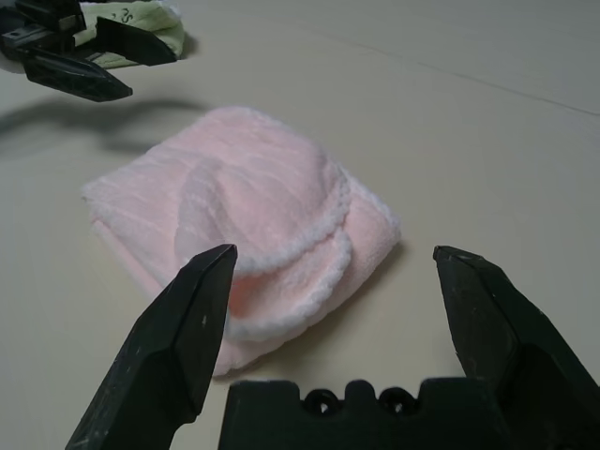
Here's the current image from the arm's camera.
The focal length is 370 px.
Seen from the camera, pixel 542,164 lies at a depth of 0.28 m.
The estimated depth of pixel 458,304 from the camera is 0.10 m.
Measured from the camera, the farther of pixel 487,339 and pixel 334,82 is pixel 334,82.
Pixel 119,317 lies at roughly 0.19 m from the camera.
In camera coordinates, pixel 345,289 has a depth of 0.18 m.
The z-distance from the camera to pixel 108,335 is 0.18 m.
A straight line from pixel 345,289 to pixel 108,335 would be 0.12 m long.
